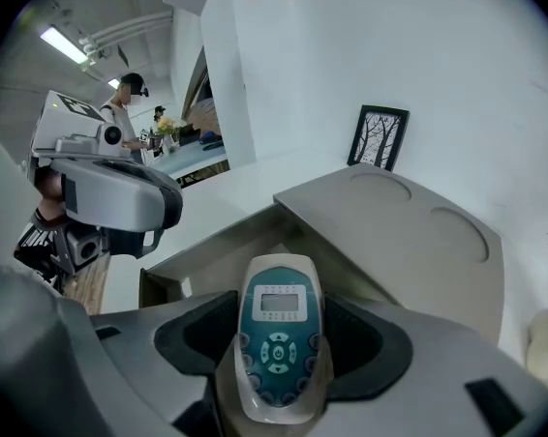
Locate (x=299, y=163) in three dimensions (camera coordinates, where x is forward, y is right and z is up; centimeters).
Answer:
(37.9, 6.9, 14.9)

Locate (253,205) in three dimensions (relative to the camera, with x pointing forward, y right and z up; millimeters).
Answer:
(268, -38, 24)

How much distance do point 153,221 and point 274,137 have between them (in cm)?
45.9

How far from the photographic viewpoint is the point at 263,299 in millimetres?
86

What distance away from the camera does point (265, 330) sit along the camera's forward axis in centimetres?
7.4

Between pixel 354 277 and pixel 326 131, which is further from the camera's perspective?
pixel 326 131

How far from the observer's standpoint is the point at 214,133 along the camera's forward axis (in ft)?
4.67

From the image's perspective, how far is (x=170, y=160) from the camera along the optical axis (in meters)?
0.89

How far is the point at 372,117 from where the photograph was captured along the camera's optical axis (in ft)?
0.84

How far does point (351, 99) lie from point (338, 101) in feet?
0.14

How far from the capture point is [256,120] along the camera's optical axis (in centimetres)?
37.8

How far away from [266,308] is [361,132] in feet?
1.30

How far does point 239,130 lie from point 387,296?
56.3 cm

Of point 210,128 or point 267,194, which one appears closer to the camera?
point 267,194

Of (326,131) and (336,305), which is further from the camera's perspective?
(326,131)

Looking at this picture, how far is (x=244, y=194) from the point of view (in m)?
0.30

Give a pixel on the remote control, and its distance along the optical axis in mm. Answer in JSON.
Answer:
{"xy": [276, 343], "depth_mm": 69}

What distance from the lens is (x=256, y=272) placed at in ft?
0.31
